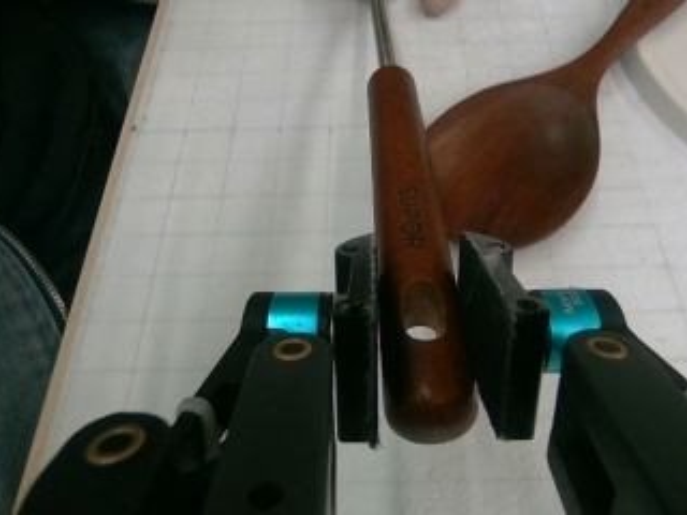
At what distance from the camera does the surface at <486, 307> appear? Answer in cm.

8.4

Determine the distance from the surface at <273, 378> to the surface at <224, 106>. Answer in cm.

20.5

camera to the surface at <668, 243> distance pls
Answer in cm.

18.8

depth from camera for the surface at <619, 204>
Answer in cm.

19.8

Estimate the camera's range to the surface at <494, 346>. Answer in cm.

7.8

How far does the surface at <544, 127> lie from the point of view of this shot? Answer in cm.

20.1

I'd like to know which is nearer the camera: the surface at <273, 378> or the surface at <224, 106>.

surface at <273, 378>

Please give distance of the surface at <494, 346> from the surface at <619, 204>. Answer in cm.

15.8

